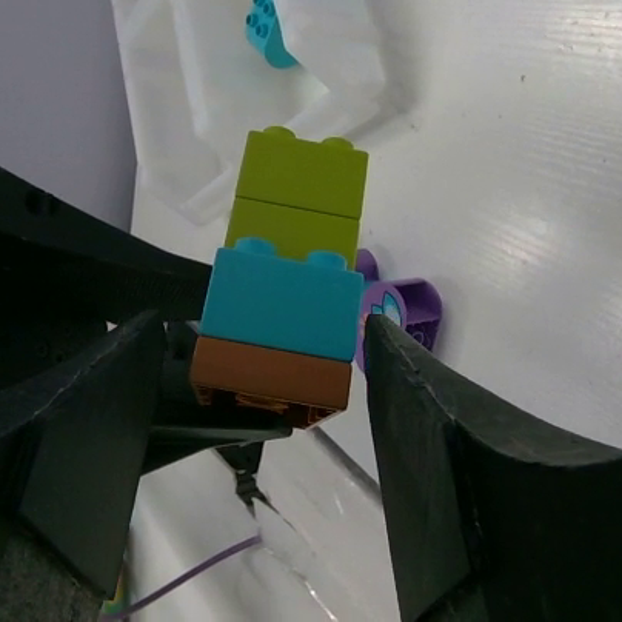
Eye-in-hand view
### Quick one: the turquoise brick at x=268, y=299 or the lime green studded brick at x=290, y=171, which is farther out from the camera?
the lime green studded brick

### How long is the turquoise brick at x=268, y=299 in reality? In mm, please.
roughly 32 millimetres

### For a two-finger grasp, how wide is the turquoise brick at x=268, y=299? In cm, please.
roughly 2.0 centimetres

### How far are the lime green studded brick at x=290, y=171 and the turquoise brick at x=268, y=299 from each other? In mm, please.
roughly 38 millimetres

